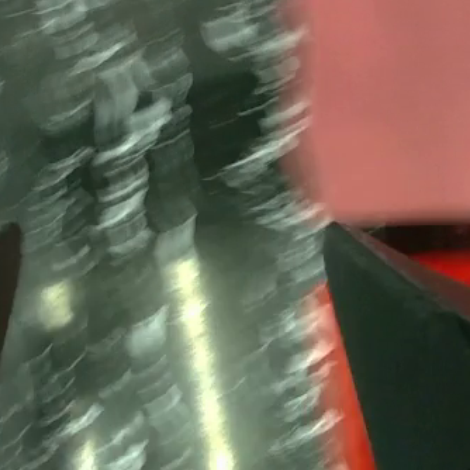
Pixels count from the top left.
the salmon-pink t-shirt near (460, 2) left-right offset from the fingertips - 14 cm to the right
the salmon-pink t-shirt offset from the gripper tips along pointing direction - 15 cm
